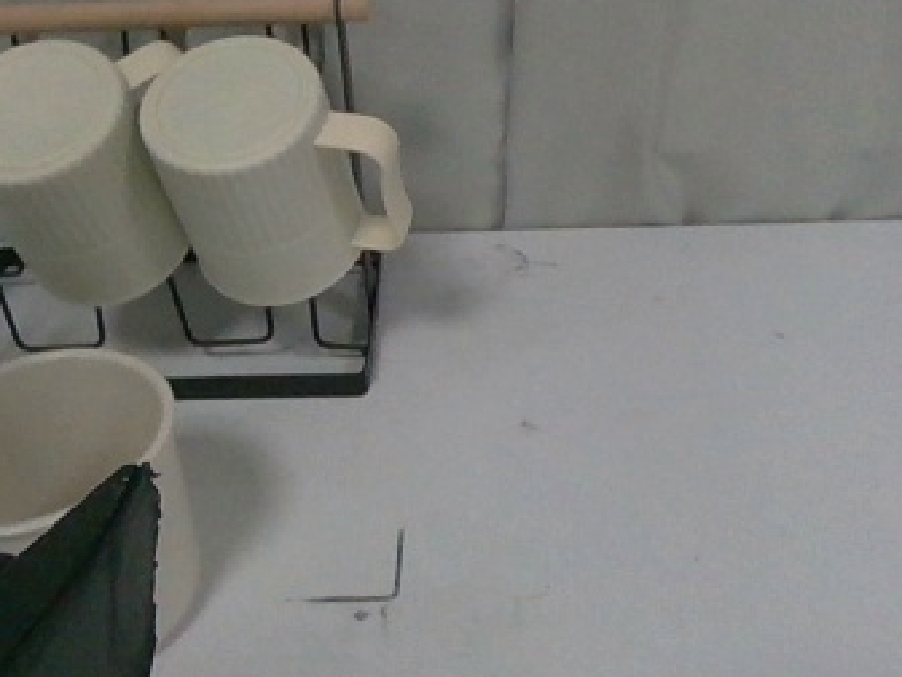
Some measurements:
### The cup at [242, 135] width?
Approximately 8.6 centimetres.

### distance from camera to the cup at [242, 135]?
Approximately 41.4 centimetres.

